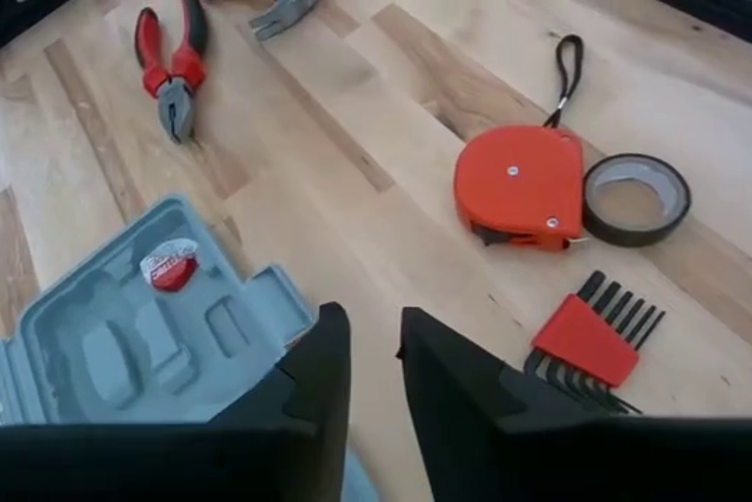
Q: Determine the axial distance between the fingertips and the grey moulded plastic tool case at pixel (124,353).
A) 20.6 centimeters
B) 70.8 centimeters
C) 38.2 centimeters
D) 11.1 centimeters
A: D
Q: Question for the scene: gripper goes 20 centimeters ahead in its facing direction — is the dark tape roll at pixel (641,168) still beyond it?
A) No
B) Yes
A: A
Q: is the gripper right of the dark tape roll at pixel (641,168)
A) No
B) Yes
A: A
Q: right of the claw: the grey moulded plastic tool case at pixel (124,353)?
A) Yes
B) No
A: B
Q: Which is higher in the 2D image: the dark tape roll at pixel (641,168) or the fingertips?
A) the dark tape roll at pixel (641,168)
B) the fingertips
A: A
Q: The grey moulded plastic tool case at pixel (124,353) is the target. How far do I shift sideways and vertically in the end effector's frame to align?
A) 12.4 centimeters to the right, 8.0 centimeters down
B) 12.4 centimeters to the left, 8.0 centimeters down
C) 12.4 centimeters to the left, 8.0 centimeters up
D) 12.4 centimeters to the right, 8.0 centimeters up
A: B
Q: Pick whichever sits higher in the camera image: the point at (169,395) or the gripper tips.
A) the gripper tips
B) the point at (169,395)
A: A
